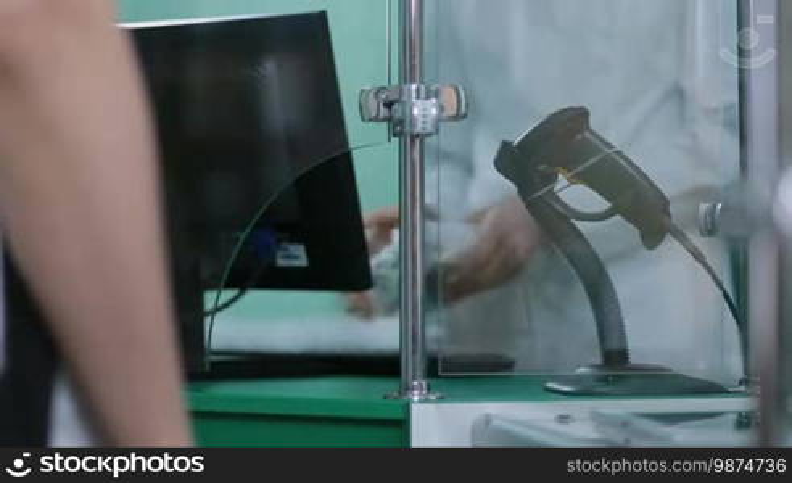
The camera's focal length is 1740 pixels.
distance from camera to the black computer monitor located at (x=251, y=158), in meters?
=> The black computer monitor located at (x=251, y=158) sits about 1.671 meters away.
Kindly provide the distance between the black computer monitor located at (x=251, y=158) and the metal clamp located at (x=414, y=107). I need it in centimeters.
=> They're about 21.0 centimeters apart.
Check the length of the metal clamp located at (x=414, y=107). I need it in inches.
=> Maybe 3.7 inches.
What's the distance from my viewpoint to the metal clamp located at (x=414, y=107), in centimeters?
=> Maybe 153.4 centimeters.
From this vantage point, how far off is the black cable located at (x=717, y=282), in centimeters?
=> About 160.1 centimeters from the camera.
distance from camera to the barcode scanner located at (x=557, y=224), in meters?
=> It's about 1.630 meters away.
